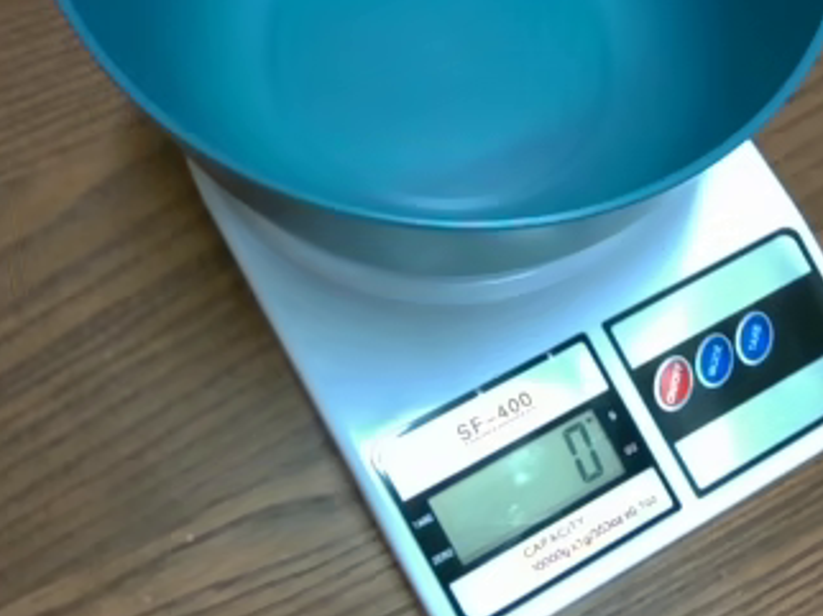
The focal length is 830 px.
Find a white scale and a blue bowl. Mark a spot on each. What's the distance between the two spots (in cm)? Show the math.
White scale: at (568, 402), depth ≈ 22.8 cm
Blue bowl: at (428, 98), depth ≈ 22.5 cm
Offset across the image ≈ 9.1 cm
Depth offset = 22.8 - 22.5 = 0.3 cm
Distance = √(offset across the image² + depth offset²) = √(9.1² + 0.3²) = 9.1 cm
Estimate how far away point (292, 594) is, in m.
0.228
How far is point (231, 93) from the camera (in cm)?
20.8
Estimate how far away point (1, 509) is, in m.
0.225
